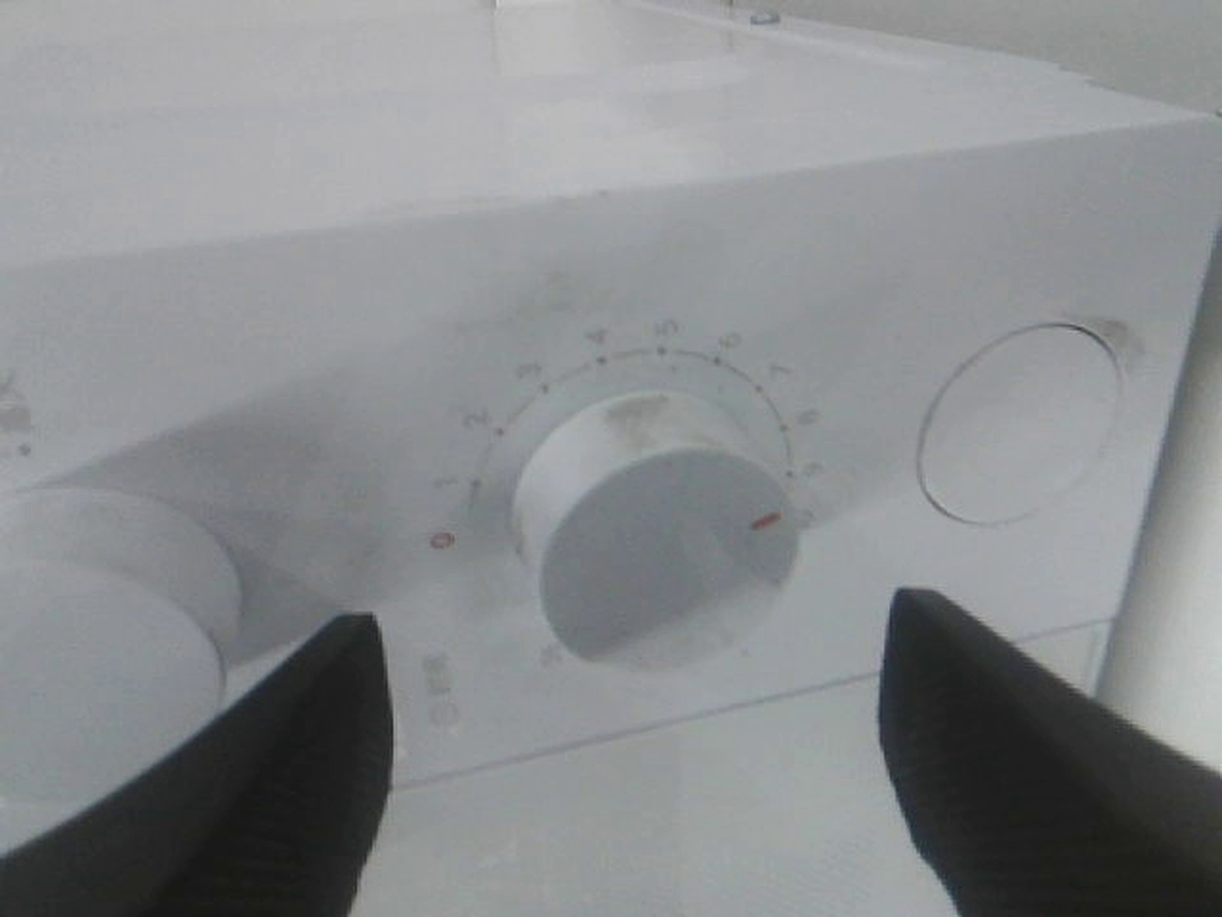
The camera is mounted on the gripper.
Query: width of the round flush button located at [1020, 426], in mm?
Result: 34 mm.
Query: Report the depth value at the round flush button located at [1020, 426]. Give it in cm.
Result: 14.9 cm.
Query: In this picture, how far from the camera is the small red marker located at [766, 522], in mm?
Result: 127 mm.
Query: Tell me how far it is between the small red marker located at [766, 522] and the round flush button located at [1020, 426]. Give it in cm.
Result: 5.0 cm.
